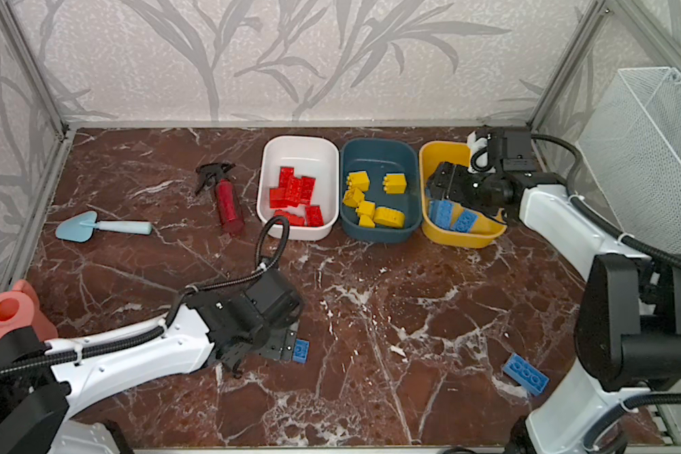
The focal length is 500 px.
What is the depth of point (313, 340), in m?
0.89
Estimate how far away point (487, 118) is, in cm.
127.2
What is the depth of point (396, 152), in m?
1.09
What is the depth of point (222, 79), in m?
1.18
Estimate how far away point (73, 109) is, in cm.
123.4
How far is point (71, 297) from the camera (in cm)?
94.4
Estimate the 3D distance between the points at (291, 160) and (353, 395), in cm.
50.8
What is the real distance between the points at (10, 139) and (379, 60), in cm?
82.7
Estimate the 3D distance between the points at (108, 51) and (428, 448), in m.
0.98
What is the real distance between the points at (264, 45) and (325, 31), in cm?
13.5
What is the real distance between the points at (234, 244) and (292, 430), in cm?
36.2
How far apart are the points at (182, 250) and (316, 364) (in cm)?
34.6
